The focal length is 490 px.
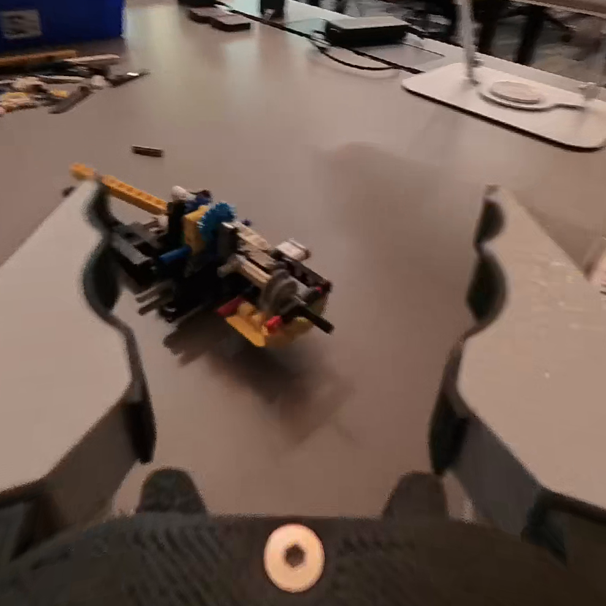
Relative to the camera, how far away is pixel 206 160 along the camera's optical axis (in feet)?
1.277

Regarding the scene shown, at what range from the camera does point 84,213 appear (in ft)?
0.352

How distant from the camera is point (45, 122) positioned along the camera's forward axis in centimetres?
41.6

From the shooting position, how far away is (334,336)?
0.871 ft

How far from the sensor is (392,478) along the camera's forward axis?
21.4 cm

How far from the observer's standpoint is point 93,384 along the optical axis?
0.075 metres

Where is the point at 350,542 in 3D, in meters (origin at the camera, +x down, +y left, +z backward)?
(0.024, -0.005, -0.056)

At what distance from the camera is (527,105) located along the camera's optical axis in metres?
0.518

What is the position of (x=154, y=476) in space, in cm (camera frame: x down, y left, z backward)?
(2.0, 1.8, -6.4)

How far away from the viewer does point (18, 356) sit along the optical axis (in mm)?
78

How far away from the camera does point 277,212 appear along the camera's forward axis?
1.131 feet
